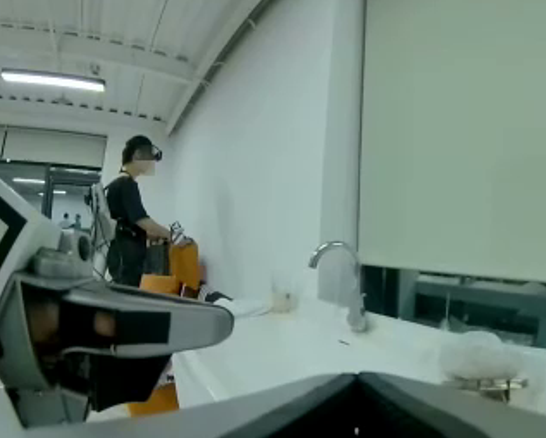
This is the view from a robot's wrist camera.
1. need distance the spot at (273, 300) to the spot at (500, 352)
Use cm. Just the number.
77
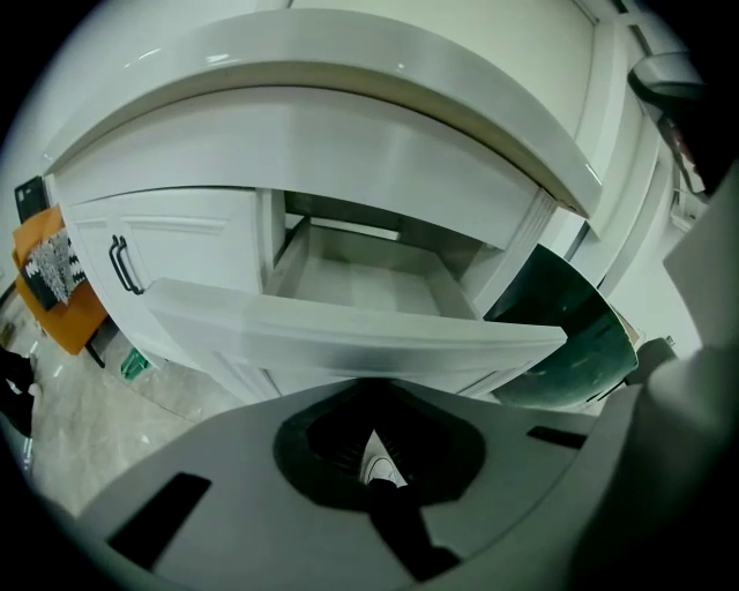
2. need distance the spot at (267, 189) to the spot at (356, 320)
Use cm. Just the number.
16
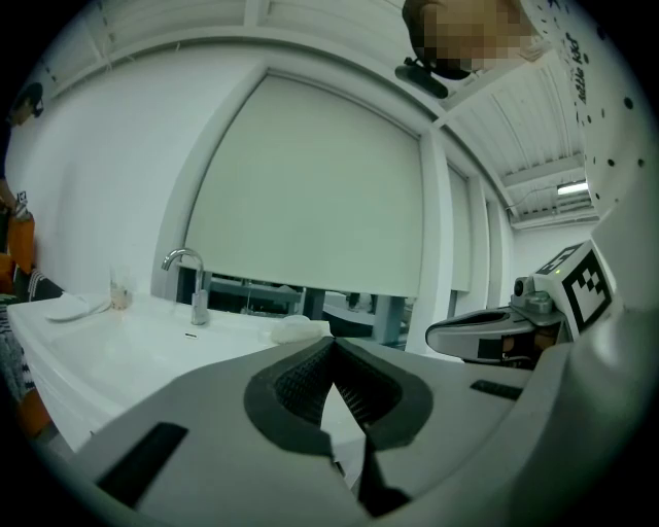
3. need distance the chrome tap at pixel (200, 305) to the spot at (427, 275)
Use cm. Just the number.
133
